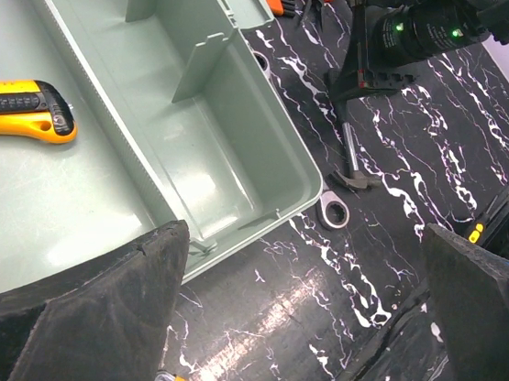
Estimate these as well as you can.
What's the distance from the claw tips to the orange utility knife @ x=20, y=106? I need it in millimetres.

181

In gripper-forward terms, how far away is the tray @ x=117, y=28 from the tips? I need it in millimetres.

299

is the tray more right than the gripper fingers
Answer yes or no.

No

